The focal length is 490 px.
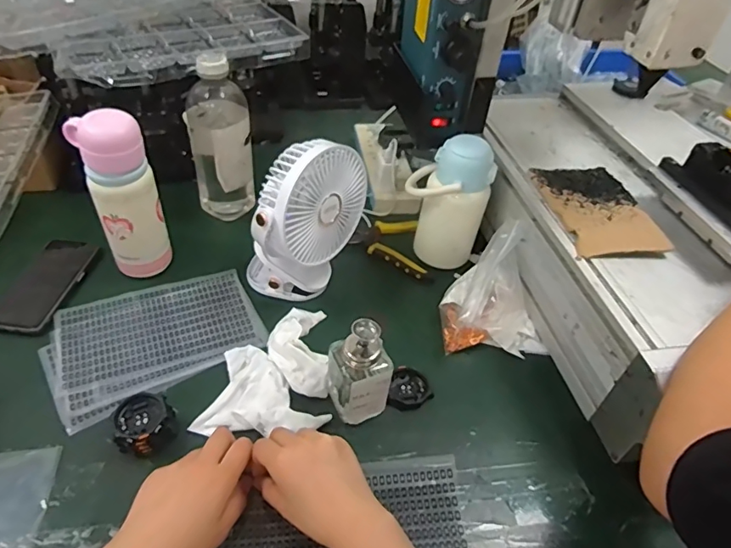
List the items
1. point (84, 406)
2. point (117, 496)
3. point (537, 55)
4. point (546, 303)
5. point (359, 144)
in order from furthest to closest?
point (537, 55) > point (359, 144) > point (546, 303) > point (84, 406) > point (117, 496)

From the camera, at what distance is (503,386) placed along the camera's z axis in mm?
585

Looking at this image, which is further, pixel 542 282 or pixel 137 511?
pixel 542 282

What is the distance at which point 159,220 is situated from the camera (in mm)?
613

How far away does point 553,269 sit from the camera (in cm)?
56.5

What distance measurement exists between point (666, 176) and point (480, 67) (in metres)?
0.258

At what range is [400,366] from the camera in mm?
575

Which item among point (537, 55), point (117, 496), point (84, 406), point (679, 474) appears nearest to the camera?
point (679, 474)

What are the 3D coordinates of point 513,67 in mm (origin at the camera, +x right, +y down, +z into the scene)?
(326, -459, 1117)

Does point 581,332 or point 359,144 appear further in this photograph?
point 359,144

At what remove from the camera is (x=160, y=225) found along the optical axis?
0.617 metres

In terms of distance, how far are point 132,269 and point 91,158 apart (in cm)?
16.0

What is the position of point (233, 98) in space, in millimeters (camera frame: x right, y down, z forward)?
(-181, -240, 666)

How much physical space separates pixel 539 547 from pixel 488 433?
0.375 feet

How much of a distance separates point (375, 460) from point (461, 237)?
0.328 meters

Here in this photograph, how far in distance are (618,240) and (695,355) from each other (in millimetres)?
164

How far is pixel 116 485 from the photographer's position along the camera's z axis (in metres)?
0.459

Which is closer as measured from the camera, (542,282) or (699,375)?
(699,375)

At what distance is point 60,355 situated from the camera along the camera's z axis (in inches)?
21.61

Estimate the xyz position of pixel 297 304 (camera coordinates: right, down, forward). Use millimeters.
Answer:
(-90, 41, 644)

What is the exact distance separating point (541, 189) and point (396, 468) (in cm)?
37.2

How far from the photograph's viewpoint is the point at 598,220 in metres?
0.568

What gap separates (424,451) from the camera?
51.7 centimetres
